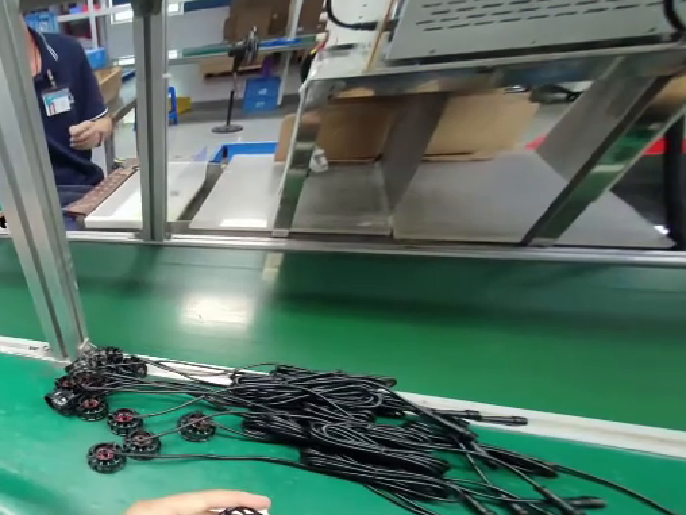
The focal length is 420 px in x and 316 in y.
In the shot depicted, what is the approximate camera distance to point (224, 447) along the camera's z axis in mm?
408

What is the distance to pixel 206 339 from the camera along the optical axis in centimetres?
90.9

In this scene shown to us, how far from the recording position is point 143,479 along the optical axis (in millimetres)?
342

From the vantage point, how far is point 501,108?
142.8 centimetres

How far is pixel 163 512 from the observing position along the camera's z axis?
0.237 metres

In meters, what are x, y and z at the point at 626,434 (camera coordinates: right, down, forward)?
(0.251, 0.233, 0.581)

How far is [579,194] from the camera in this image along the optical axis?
912 mm

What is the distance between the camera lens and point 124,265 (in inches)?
30.76

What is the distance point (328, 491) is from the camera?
1.305 feet

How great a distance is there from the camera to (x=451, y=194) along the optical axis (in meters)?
1.210
